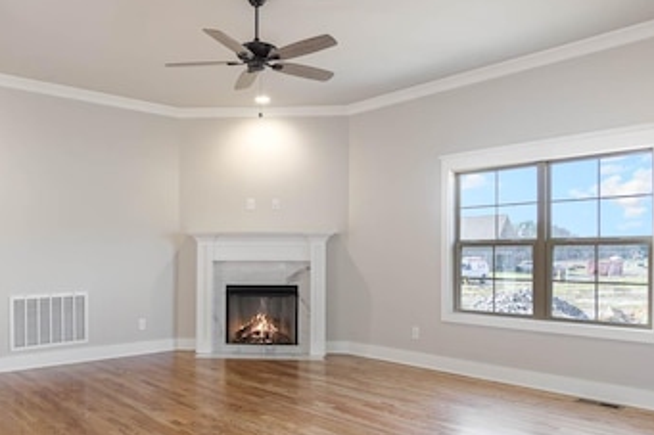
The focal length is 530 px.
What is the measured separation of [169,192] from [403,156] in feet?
9.26

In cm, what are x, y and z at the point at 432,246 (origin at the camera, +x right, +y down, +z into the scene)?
(108, 33, 573)

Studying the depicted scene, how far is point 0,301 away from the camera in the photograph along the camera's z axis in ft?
16.4

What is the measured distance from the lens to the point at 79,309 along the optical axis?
5.57 m

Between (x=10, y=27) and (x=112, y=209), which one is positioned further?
(x=112, y=209)

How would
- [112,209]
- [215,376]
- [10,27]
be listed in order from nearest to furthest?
[10,27]
[215,376]
[112,209]

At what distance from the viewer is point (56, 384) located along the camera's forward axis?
448 cm

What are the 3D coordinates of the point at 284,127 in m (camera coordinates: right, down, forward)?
(-0.55, -1.06, 6.59)

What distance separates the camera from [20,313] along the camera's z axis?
5.12 meters

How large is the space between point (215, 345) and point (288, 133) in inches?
107

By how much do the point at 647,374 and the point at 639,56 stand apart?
98.2 inches

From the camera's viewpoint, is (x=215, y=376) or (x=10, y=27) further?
(x=215, y=376)

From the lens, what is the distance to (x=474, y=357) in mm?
5303

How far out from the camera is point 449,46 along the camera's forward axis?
16.0ft

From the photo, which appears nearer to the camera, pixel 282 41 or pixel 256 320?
pixel 282 41

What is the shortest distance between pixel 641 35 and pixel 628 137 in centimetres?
77

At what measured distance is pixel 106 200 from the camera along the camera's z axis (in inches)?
233

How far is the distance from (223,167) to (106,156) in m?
1.37

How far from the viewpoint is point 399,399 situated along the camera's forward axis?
14.2ft

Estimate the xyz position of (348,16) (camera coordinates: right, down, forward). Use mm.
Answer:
(127, -1468, 4178)

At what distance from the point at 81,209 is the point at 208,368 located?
89.8 inches

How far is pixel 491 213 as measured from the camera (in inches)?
216

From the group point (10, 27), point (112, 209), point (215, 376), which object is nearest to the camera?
point (10, 27)
